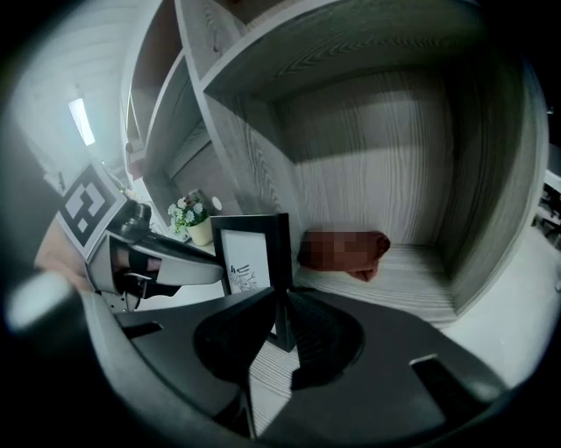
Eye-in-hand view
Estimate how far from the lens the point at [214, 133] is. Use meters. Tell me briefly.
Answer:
About 0.098 m.
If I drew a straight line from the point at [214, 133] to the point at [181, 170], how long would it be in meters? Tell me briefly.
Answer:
They're about 0.468 m apart.
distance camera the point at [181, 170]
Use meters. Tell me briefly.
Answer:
0.417 m from the camera.
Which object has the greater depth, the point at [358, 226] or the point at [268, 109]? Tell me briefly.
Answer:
My answer is the point at [358, 226].
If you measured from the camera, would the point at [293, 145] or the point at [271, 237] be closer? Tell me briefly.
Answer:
The point at [271, 237] is nearer.
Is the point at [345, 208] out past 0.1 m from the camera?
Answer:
yes
